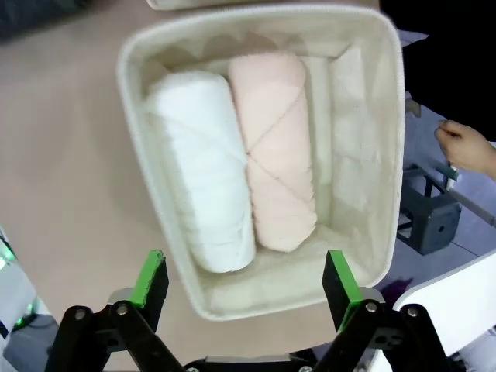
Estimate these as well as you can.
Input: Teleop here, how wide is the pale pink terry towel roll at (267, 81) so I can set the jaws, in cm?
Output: 6.5cm
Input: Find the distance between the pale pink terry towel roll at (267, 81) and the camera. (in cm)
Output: 23.2cm
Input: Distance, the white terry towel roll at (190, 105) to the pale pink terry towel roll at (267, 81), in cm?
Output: 7.0cm
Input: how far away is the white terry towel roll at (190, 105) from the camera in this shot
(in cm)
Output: 21.5cm
